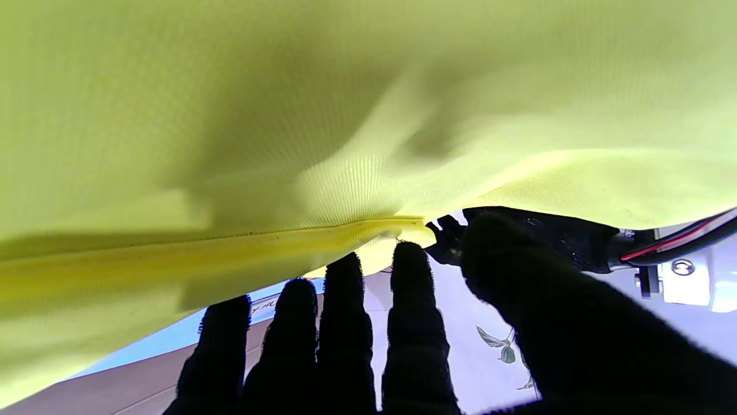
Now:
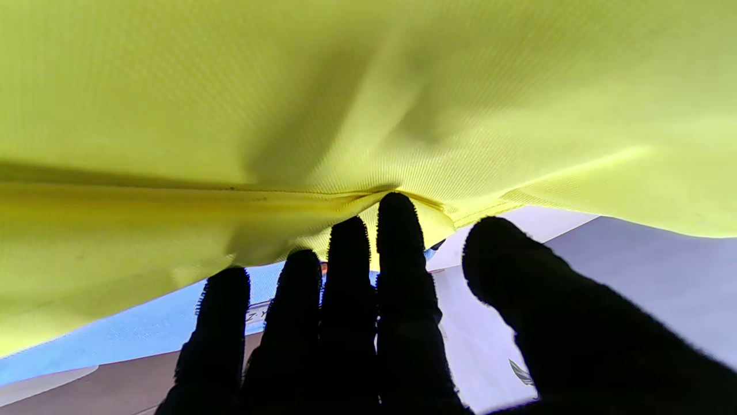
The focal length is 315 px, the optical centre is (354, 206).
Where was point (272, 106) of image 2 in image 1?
[297, 158]
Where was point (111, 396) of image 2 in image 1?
[101, 391]
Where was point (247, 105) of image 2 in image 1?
[277, 160]
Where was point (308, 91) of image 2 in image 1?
[327, 146]
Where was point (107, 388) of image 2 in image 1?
[95, 384]
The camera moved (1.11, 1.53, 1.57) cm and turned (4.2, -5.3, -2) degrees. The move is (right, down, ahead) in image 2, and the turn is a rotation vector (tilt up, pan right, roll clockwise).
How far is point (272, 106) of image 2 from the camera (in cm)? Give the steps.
Same point in image 1: (297, 158)
Lens distortion: small
With the camera's turn undone = (297, 158) rotated by (-4.2, 5.3, 2) degrees = (328, 180)
Parallax in y = 180 − 106 = 74 px
Pixels from centre = 180 − 206 = -26 px
Depth = (focal length × move down − pixels from centre × move ahead) ÷ parallax = (315 × 1.53 − (-26) × 1.57) ÷ 74 = (481.95 − (-40.82)) ÷ 74 = 522.77 ÷ 74 = 7.1 cm
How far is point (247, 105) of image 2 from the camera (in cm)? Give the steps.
Same point in image 1: (277, 160)
Lens distortion: small
With the camera's turn undone = (277, 160) rotated by (-4.2, 5.3, 2) degrees = (309, 182)
Parallax in y = 182 − 105 = 77 px
Pixels from centre = 182 − 206 = -24 px
Depth = (focal length × move down − pixels from centre × move ahead) ÷ parallax = (315 × 1.53 − (-24) × 1.57) ÷ 77 = (481.95 − (-37.68)) ÷ 77 = 519.63 ÷ 77 = 6.7 cm
